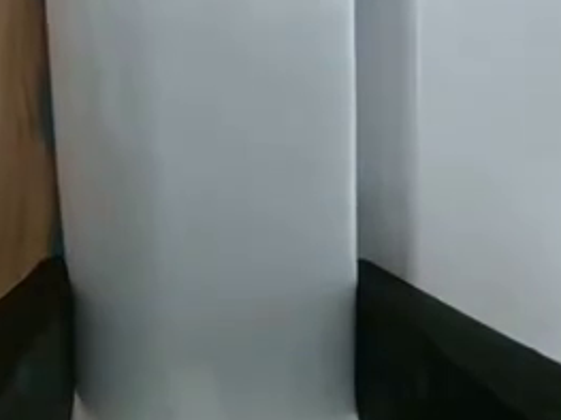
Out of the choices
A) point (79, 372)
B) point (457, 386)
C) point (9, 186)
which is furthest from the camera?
point (9, 186)

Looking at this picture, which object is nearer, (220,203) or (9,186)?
(220,203)

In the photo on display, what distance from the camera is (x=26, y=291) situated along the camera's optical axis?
89mm

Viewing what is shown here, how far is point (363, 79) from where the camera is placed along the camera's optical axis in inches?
3.97

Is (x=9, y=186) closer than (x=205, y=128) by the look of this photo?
No

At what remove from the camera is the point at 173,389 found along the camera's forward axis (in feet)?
0.30

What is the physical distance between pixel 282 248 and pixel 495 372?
3.0cm

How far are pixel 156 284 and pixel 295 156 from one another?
0.081 ft

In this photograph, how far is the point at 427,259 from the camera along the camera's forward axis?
0.11 meters

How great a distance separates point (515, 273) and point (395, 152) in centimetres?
2.7

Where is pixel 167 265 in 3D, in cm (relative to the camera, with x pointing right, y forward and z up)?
(-1.5, 8.8, -0.7)

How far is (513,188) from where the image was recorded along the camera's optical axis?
11.0 cm

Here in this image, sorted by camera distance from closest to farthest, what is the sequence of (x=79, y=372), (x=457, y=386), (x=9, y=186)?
(x=457, y=386) → (x=79, y=372) → (x=9, y=186)

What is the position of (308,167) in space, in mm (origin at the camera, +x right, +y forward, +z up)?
(3, 93, 6)

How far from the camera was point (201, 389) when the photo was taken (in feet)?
0.30

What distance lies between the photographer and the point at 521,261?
4.39 inches

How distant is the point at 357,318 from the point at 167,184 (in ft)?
0.11

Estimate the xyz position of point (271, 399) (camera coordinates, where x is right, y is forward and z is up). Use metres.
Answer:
(-0.002, 0.095, -0.025)

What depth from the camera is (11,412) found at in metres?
0.07

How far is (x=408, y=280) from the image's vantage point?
0.11m

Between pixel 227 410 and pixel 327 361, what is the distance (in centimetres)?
1.5
